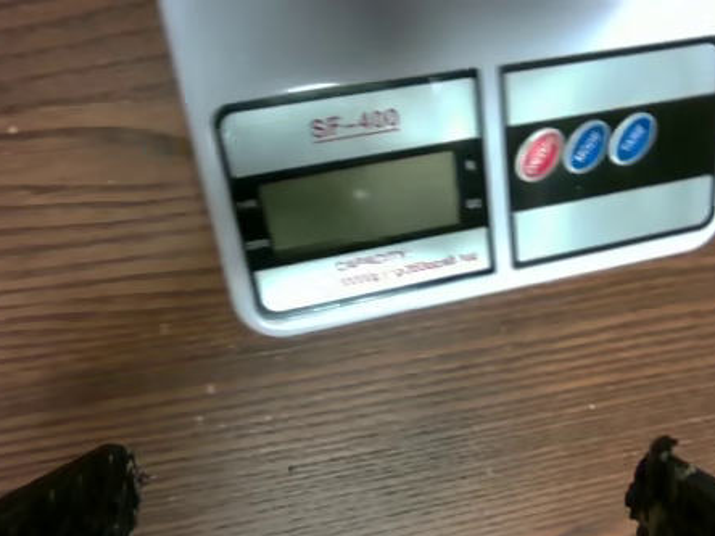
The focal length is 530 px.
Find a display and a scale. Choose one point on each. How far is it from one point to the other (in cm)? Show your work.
Display: pixel (388, 200), depth ≈ 14.1 cm
Scale: pixel (461, 150), depth ≈ 14.1 cm
Gap across the image ≈ 2.4 cm
Depth gap = 14.1 - 14.1 = 0.0 cm
Straight-line distance = sqrt(gap across the image^2 + depth gap^2) = sqrt(2.4^2 + 0.0^2) = 2.4 cm
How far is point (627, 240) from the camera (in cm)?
16.0
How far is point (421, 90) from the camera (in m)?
0.134
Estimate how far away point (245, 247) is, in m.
0.137
